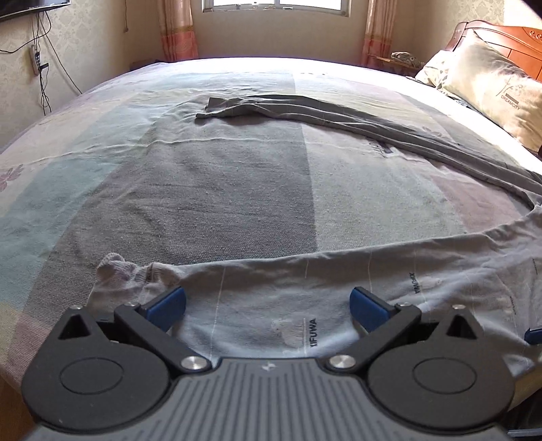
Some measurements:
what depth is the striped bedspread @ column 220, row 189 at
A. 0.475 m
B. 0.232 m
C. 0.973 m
B

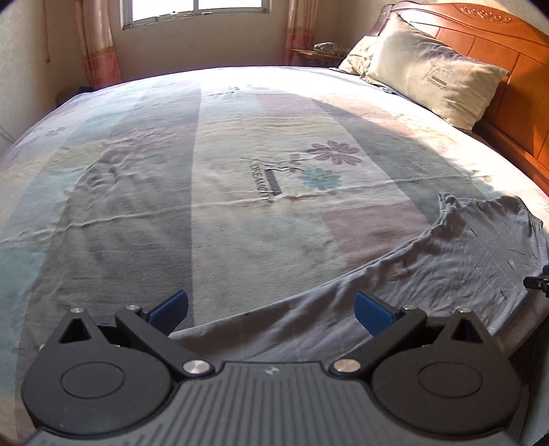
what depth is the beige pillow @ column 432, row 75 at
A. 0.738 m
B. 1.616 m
A

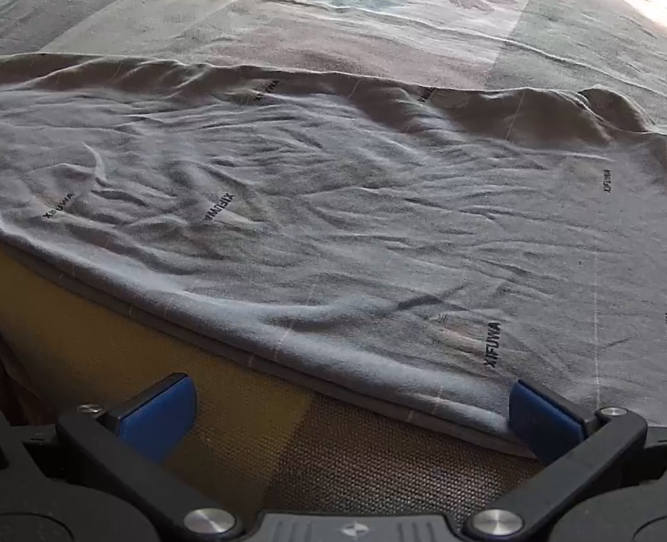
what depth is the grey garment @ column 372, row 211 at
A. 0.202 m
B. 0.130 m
A

